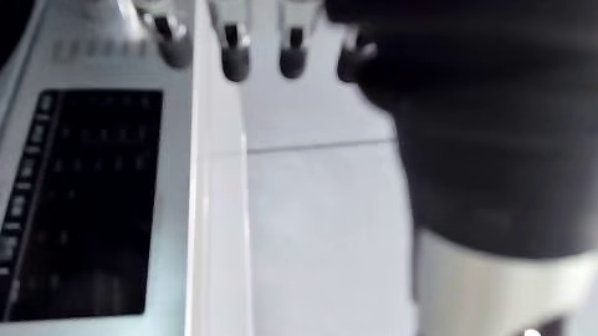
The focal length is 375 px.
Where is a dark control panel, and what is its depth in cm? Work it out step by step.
Position in the image: (73, 206)
Edges: (9, 200), (152, 214)
Size in the image = √((152 - 9)² + (214 - 200)²) = 144 px
Real size ≈ 8.9 cm
Distance = focal length · real size / size in the image = 375 · 8.9 / 144 = 23.2 cm
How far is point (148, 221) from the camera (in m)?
0.230
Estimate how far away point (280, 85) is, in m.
1.091
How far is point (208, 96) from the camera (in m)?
0.320
